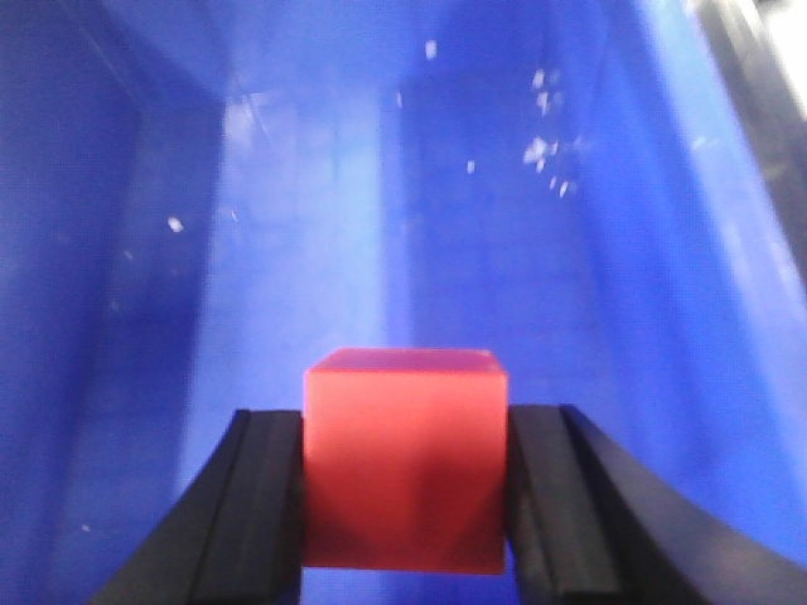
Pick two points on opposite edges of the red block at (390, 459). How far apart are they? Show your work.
Actual size ≈ 3.3 cm
Edge pixels: (304, 458), (505, 462)
Size in the image = √((505 - 304)² + (462 - 458)²) = 201 px
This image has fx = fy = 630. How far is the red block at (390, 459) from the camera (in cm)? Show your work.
Distance = focal length · actual size / size in the image = 630 · 3.3 / 201 = 10.3 cm
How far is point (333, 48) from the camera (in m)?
0.45
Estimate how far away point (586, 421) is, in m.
0.10
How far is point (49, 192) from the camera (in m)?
0.37
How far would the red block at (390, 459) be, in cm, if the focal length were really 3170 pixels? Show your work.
Distance = focal length · actual size / size in the image = 3170 · 3.3 / 201 = 52.0 cm
